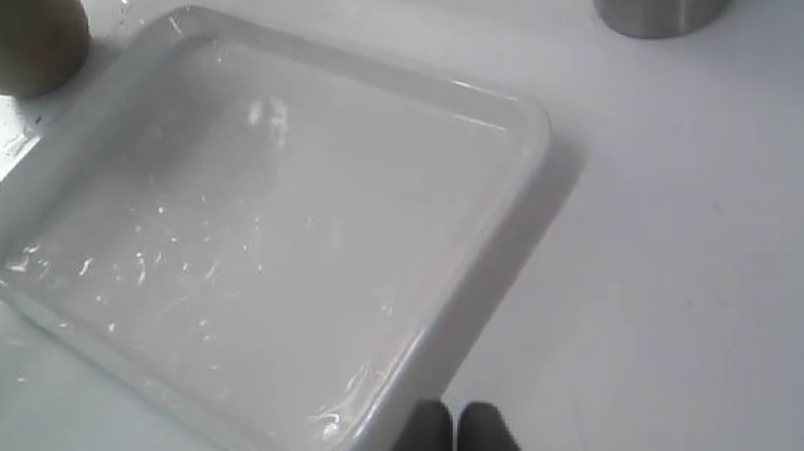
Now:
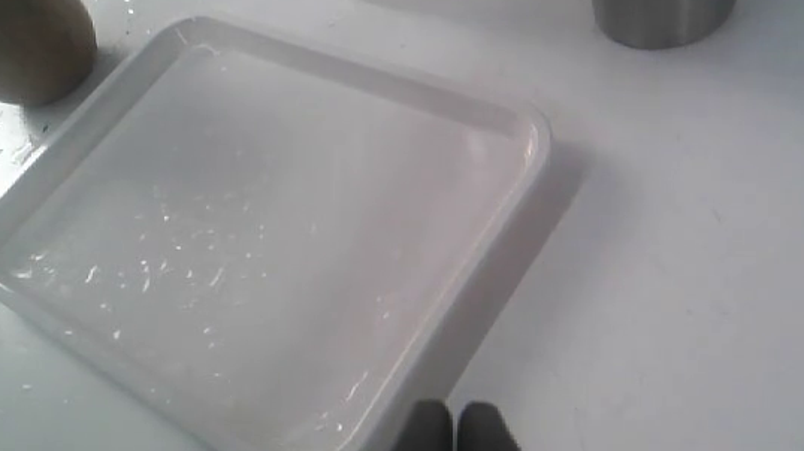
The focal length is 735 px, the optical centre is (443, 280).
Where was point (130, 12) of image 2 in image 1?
[124, 2]
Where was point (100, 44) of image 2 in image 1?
[94, 34]
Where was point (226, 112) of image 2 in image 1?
[221, 104]
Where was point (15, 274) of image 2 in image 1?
[9, 266]
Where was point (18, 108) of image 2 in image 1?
[11, 99]
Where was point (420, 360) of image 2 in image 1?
[418, 353]
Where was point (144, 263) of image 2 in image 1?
[139, 255]
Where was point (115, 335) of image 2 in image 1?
[111, 328]
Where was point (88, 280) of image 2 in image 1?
[83, 272]
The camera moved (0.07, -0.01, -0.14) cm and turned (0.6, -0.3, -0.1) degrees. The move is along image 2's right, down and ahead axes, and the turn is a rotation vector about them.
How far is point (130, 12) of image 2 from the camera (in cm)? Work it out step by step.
Same point in image 1: (124, 2)
Lens distortion: small
Without the rotation = (124, 2) rotated by (-0.6, 0.3, 0.1) degrees = (130, 11)
Disparity in y = 11 - 12 = -1 px, too small to triangulate
Depth ≈ 44.8 cm
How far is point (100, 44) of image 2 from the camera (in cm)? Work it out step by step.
Same point in image 1: (94, 34)
Lens distortion: small
Without the rotation = (94, 34) rotated by (-0.6, 0.3, 0.1) degrees = (100, 43)
Disparity in y = 43 - 44 = -1 px, too small to triangulate
Depth ≈ 43.8 cm
